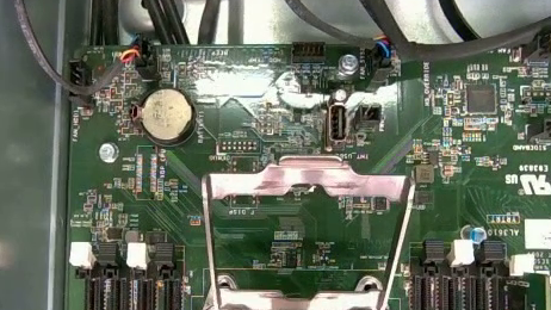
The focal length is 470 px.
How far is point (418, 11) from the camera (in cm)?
20.0
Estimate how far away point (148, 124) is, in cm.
18.2
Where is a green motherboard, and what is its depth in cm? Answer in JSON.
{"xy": [462, 196], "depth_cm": 18.2}
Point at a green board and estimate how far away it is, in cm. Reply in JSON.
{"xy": [465, 126], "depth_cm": 18.4}
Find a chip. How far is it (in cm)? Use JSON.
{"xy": [481, 94], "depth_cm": 18.4}
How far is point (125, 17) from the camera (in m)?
0.207
